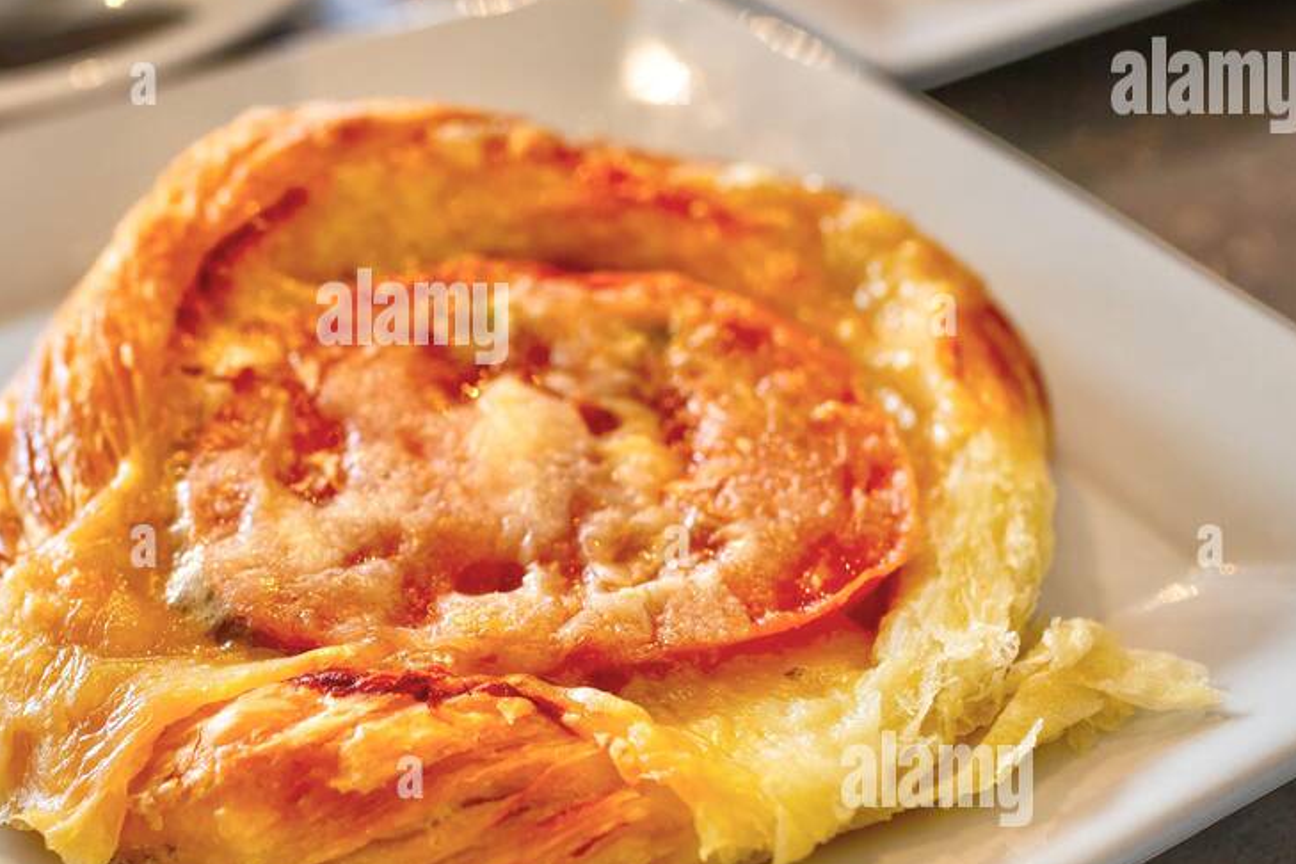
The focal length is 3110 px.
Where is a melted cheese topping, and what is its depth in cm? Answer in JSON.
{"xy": [544, 479], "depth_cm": 36.6}
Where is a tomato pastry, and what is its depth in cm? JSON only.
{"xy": [504, 528], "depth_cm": 36.1}
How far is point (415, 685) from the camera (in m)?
0.34
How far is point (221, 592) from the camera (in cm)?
35.7
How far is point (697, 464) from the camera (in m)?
0.37
